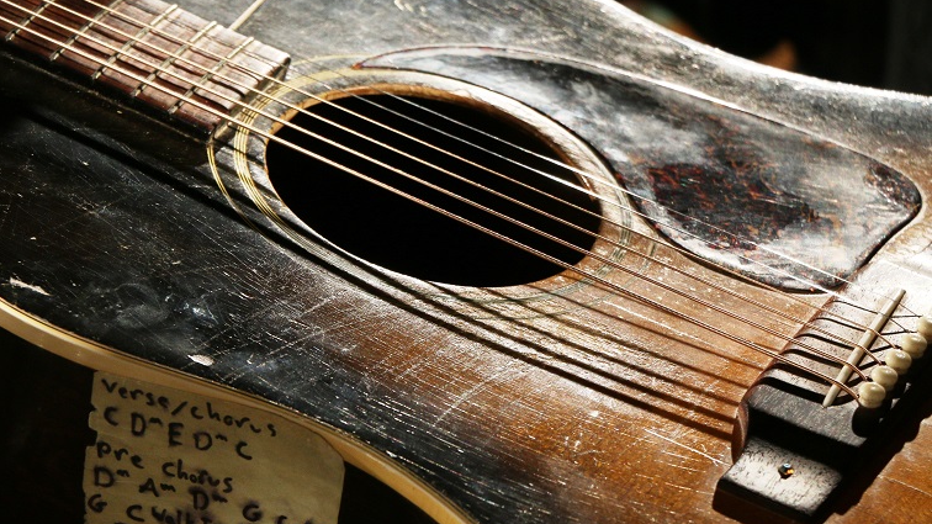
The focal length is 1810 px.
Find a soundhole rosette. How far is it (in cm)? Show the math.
Position in the image: (434, 190)
Edges: (231, 135), (649, 253)
Span in pixels = sqrt((649 - 231)^2 + (253 - 135)^2) = 434 px
True span ≈ 14.1 cm
Depth = focal length * true span / span in pixels = 1810 * 14.1 / 434 = 58.8 cm
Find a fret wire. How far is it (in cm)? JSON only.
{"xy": [91, 24], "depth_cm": 57.1}
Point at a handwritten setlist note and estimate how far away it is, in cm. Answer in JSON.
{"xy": [212, 511], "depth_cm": 52.1}
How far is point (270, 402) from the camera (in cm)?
48.3
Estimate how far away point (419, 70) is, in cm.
59.1
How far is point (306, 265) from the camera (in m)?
0.517
